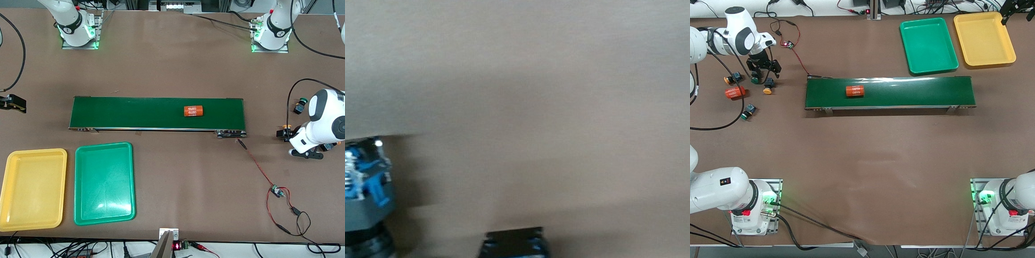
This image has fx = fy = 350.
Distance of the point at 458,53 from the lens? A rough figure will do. That's 7 inches.
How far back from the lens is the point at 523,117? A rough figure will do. Close to 7 inches.
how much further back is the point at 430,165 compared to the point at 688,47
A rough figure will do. About 1 inch further away.
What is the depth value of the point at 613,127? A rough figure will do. The depth is 7 inches.
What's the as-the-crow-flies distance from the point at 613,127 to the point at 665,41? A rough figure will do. roughly 2 inches
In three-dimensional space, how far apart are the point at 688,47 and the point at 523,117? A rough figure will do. I'd say 3 inches.
